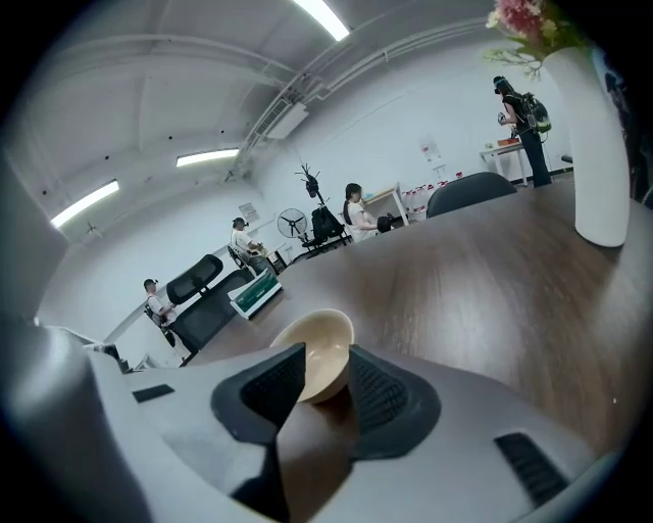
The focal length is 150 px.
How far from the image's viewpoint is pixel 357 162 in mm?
2610

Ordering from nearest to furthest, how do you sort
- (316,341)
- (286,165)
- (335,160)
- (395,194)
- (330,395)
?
(330,395)
(316,341)
(395,194)
(335,160)
(286,165)

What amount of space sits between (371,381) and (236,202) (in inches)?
174.77

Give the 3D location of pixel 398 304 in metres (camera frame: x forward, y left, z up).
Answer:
(0.198, -0.099, -0.051)

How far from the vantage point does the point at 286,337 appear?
192mm

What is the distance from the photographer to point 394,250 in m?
0.34

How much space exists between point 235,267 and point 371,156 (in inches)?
144.38

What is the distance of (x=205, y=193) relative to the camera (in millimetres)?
2864

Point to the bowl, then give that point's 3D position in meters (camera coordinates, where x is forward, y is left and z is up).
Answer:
(321,359), at (0.182, 0.006, -0.118)

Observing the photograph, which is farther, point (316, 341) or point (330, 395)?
point (316, 341)

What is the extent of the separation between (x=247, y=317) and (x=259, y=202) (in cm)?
436.3

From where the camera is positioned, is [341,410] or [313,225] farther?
[313,225]

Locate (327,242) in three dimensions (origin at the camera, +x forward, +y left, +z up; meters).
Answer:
(3.621, -0.011, 0.595)

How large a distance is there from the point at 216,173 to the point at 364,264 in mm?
4202

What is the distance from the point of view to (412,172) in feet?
7.28

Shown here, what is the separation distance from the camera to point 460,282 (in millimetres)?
163

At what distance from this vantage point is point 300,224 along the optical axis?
3760mm

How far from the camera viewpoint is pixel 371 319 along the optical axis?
0.20 metres
